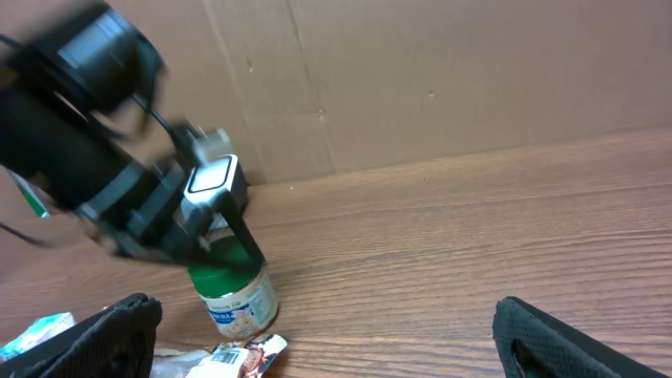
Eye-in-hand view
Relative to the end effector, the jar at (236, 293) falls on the left.
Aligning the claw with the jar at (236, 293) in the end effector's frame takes 90mm to the left and 148mm down.
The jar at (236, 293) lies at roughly 313mm from the camera.
